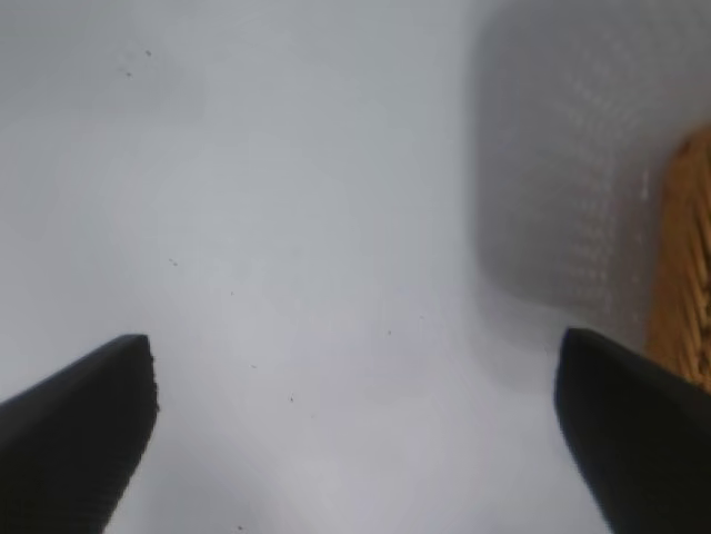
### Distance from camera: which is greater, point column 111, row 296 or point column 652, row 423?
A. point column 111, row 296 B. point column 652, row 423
A

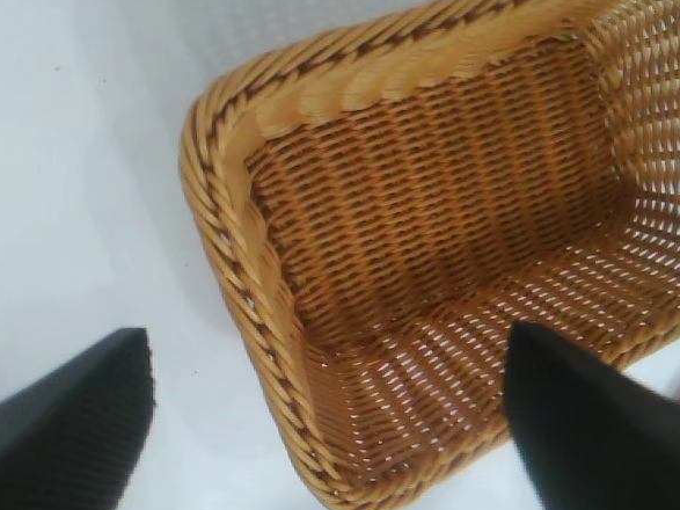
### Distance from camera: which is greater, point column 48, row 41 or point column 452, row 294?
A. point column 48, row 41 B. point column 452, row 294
B

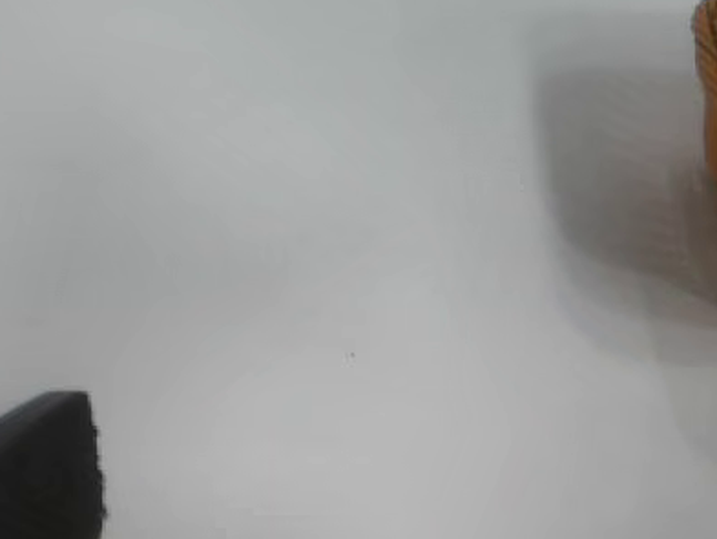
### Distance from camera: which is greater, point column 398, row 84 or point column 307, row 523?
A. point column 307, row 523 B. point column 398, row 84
B

